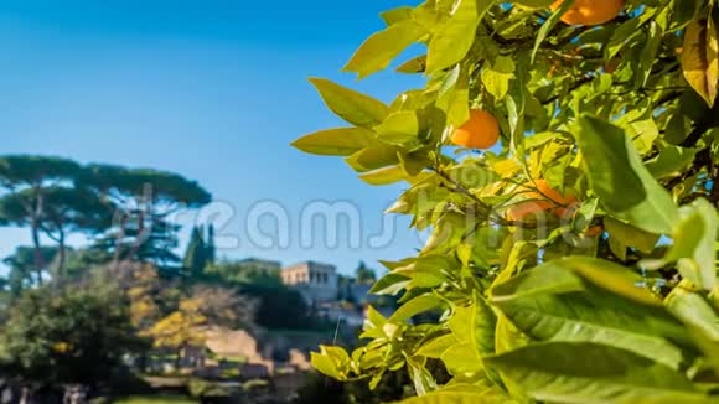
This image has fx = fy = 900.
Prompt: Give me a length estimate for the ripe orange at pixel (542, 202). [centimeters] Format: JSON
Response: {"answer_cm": 7}

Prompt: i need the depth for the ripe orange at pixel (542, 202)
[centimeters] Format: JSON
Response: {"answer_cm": 95}

